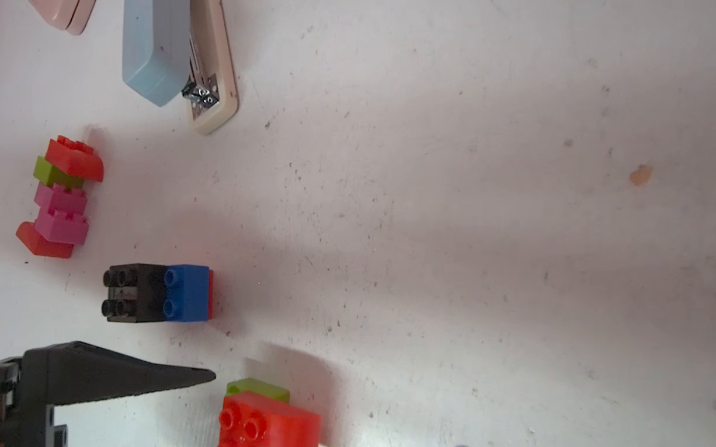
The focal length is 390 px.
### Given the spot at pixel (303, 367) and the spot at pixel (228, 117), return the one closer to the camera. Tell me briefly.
That would be the spot at pixel (303, 367).

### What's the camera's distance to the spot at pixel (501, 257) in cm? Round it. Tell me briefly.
Depth: 19 centimeters.

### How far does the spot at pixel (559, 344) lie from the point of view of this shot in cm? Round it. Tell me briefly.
17 centimeters or so.

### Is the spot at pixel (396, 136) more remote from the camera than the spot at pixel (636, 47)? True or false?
true

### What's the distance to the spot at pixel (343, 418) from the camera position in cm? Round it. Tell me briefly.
Close to 20 centimeters.

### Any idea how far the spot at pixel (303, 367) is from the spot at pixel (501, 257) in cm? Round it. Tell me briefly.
Straight line: 12 centimeters.

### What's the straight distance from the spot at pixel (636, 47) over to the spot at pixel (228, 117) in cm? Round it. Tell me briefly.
My estimate is 22 centimeters.

